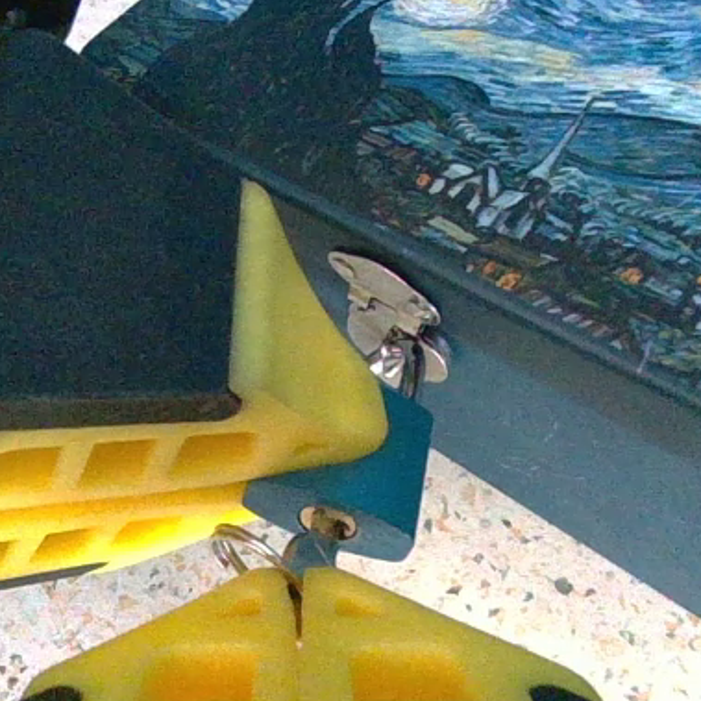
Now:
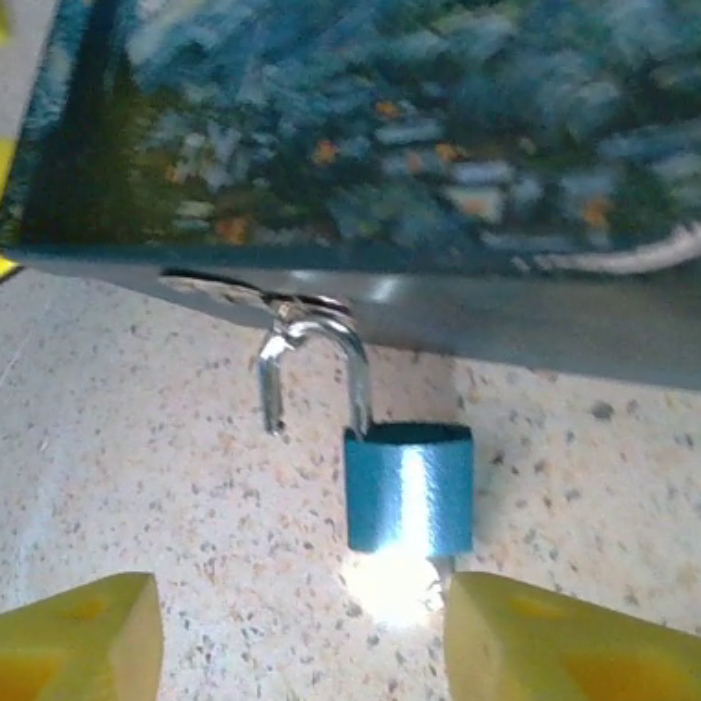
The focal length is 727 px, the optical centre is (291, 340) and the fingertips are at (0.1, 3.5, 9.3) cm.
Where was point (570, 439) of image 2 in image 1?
[528, 598]
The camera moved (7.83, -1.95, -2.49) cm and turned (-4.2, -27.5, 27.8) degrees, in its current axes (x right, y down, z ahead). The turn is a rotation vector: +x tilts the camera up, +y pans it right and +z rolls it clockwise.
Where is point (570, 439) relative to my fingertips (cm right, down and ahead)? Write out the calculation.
Same point in image 1: (528, 598)
Lens distortion: small
Without the rotation = (528, 598) rotated by (4.2, 27.5, -27.8) degrees = (1142, 334)
Disparity in x = 1142 - 570 = 572 px
Pixels from centre = 1142 - 291 = 851 px
Depth = (focal length · move right - pixels from centre · move ahead) / disparity = (727 · 7.83 - 851 · (-2.49)) / 572 = (5692.41 - (-2118.99)) / 572 = 7811.4 / 572 = 13.7 cm
Right of the camera = (x - centre x) · depth / focal length = (570 - 291) · 13.7 / 727 = 5.3 cm
Down from the camera = (y - centre y) · depth / focal length = (439 - 340) · 13.7 / 727 = 1.9 cm
From the fingertips = (right, down, depth) - fingertips = (5.3, 1.9, 13.7) - (0.1, 3.5, 9.3) = (5.2, -1.6, 4.4) cm
Is that point where the fingertips would close? no
